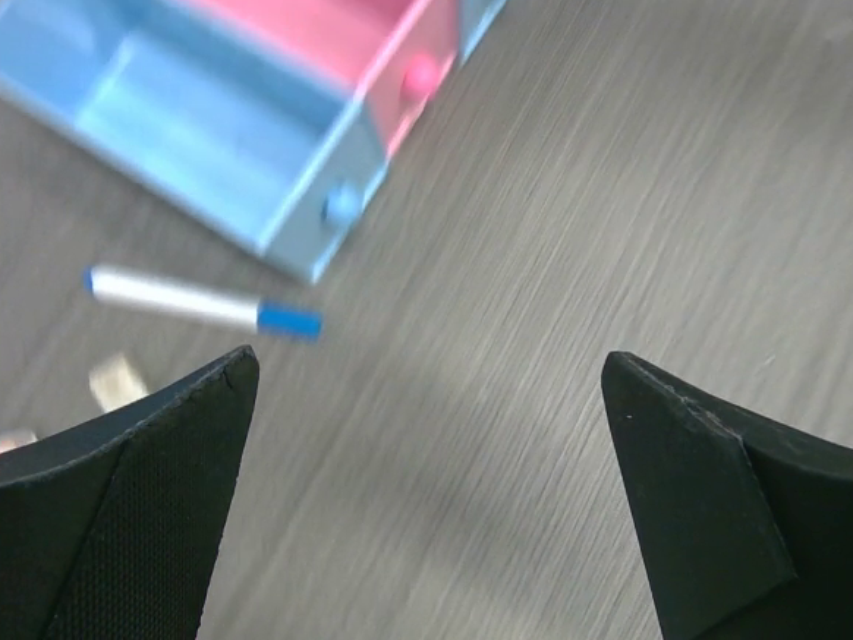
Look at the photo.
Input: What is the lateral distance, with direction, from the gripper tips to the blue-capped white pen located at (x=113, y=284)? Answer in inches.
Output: Left 6.4 in.
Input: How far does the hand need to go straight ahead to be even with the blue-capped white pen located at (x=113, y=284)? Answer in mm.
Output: Roughly 104 mm.
